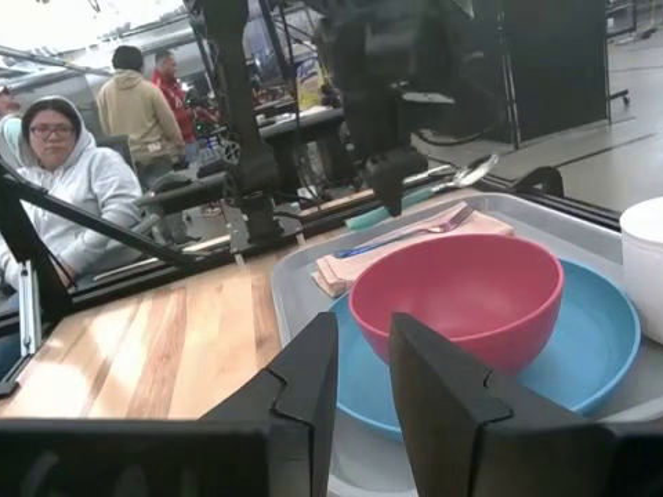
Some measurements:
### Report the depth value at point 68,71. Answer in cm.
around 390cm

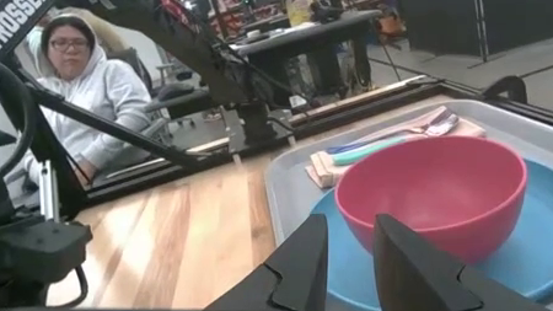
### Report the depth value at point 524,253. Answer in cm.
around 30cm

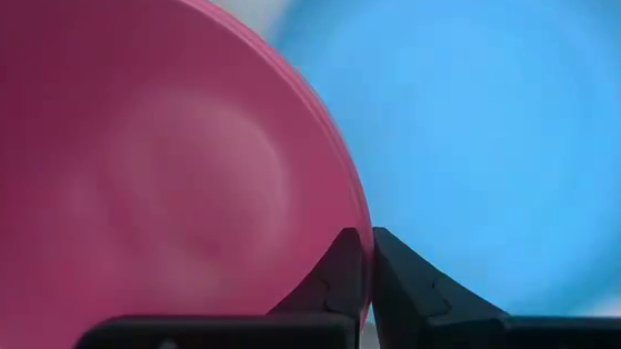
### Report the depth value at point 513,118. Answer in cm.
around 22cm

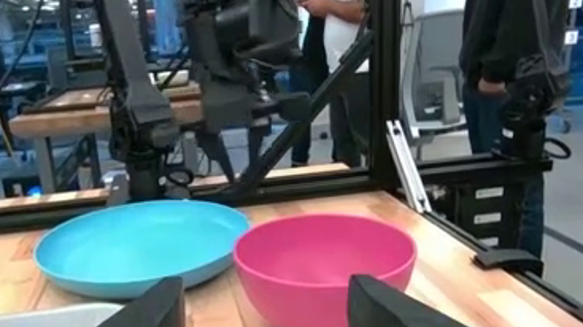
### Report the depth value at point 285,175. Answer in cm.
around 89cm

